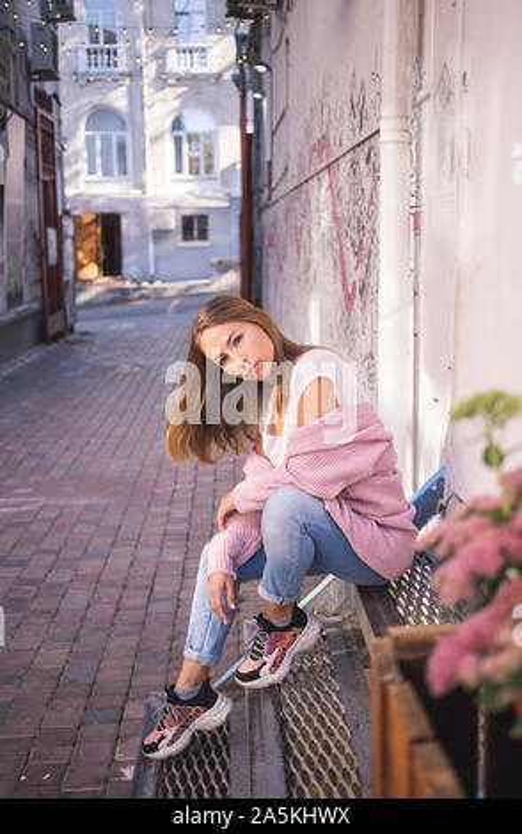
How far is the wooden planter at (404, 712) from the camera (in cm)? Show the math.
Endpoints: (421, 625), (425, 798)
Physical size ≈ 31.1 cm
Size in pixels = √((425 - 421)² + (798 - 625)²) = 173 px
Focal length ≈ 890 px
Distance = focal length · physical size / size in pixels = 890 · 31.1 / 173 = 160.0 cm
